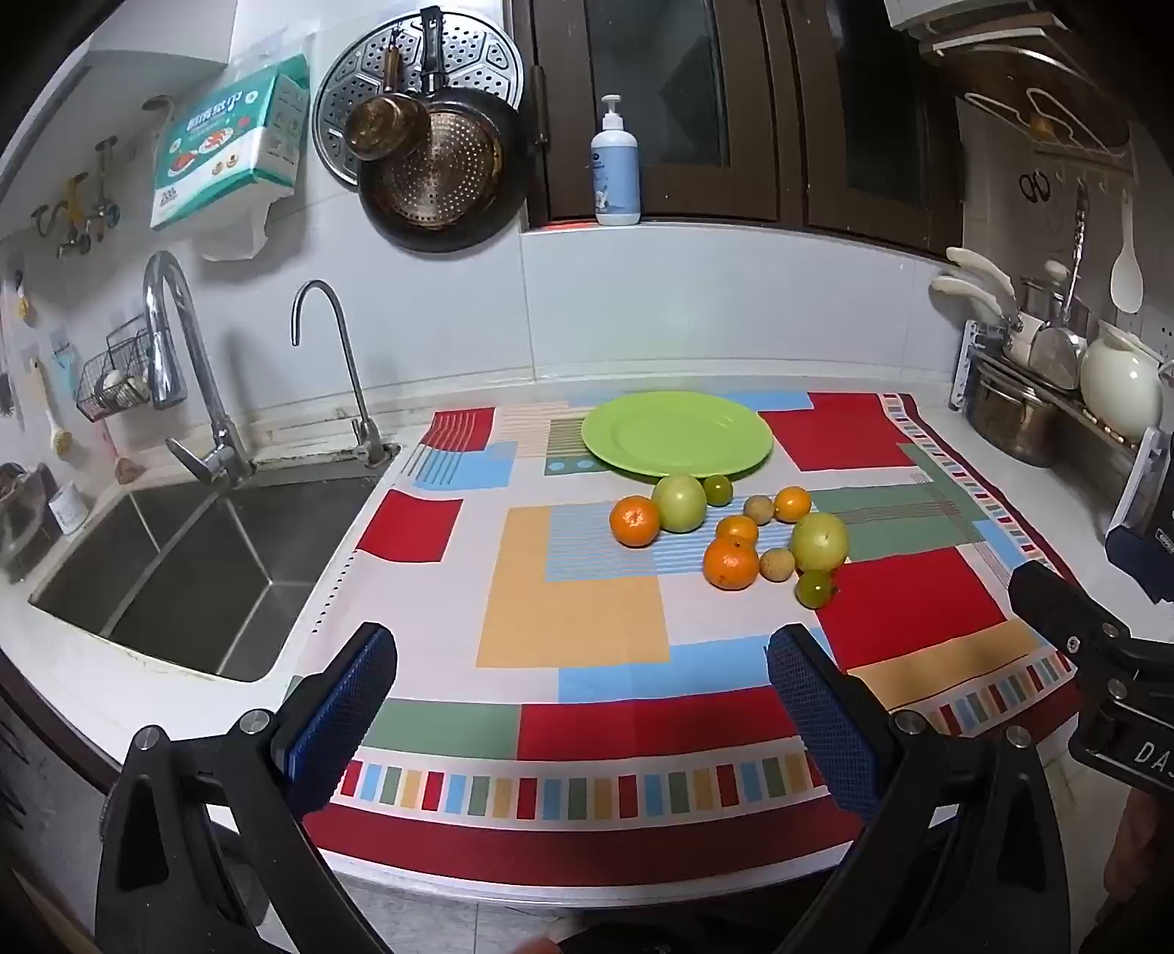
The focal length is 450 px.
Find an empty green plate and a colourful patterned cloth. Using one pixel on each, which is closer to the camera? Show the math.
Empty green plate: at (677, 435), depth ~ 51.7 cm
Colourful patterned cloth: at (573, 632), depth ~ 29.8 cm
Comparison: 29.8 < 51.7
Answer: colourful patterned cloth
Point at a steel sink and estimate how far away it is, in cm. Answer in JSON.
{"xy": [199, 566], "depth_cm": 42.8}
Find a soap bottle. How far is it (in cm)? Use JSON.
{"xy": [615, 166], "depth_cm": 44.7}
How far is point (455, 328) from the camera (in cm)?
56.2
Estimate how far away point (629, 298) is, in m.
0.544
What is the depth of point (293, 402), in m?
0.610
